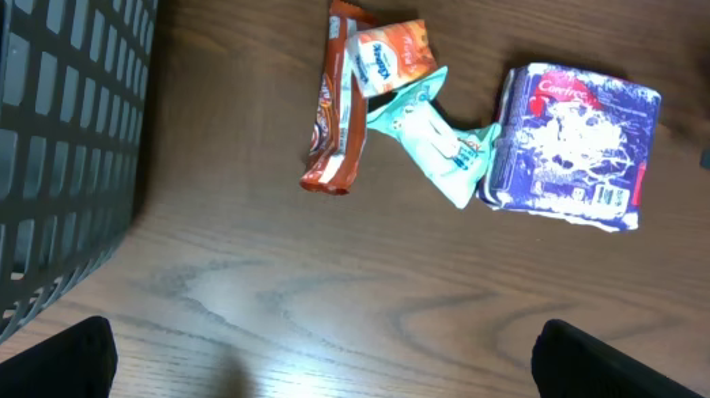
[INFO] end effector advance needed to reach the purple packet seen at (x=577, y=113): 280 mm
[INFO] lateral correction for the small orange packet seen at (x=389, y=49): right
[INFO] gripper advance to level with the barcode seen at (x=610, y=196): 255 mm
[INFO] the barcode seen at (x=610, y=196) left/right of gripper: right
